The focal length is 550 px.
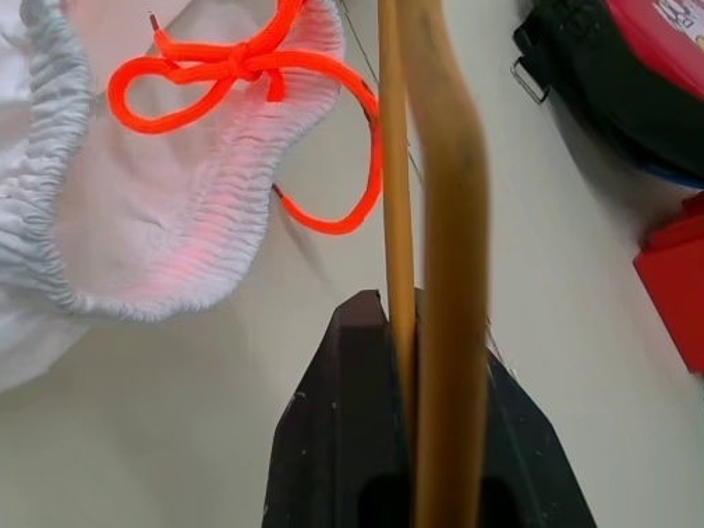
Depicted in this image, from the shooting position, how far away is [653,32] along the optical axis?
0.337 meters

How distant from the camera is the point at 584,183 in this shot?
1.341ft

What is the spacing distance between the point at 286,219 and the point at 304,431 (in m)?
0.178

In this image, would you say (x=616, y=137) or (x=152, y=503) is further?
(x=616, y=137)

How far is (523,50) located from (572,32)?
0.041m

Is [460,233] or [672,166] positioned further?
[672,166]

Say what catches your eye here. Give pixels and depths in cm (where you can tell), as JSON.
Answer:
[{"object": "orange drawstring", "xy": [246, 75], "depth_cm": 12.3}, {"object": "wire hanger", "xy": [445, 201]}]

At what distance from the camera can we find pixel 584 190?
0.406 meters

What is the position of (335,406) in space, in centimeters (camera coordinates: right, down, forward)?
(-0.2, 1.7, 6.5)

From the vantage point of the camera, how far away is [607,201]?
420 mm

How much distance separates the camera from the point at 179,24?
0.213 metres

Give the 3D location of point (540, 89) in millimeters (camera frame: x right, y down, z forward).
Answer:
(137, -127, 404)

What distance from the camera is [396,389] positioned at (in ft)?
0.220

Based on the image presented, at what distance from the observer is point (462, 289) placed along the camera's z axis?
63 millimetres

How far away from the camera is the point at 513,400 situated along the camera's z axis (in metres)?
0.069

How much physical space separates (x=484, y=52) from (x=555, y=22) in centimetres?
5.4

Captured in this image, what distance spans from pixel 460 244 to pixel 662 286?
407 mm

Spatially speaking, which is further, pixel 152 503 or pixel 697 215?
pixel 697 215
